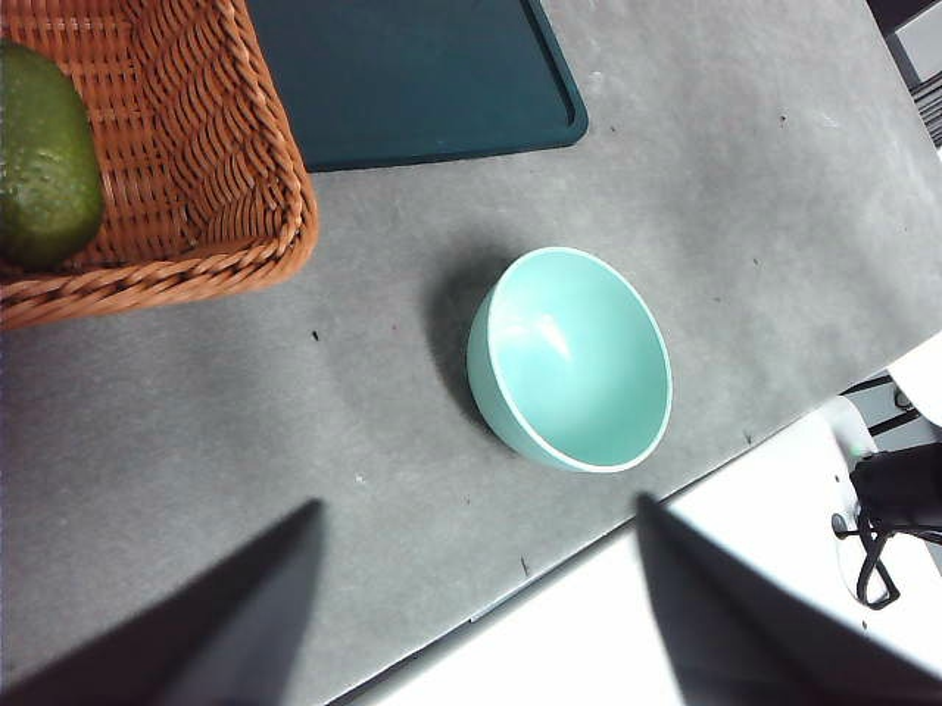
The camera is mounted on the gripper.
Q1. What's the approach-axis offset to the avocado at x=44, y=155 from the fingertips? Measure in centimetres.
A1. 13.1 cm

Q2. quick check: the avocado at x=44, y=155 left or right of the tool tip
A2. left

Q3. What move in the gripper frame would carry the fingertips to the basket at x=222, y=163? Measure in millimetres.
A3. left by 111 mm, up by 47 mm and forward by 191 mm

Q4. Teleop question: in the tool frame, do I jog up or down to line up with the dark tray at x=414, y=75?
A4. up

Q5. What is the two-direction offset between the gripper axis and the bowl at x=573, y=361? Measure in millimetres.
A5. right by 54 mm and down by 73 mm

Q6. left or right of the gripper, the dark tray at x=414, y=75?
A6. left

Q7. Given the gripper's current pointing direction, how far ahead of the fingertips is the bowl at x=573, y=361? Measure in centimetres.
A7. 26.9 cm

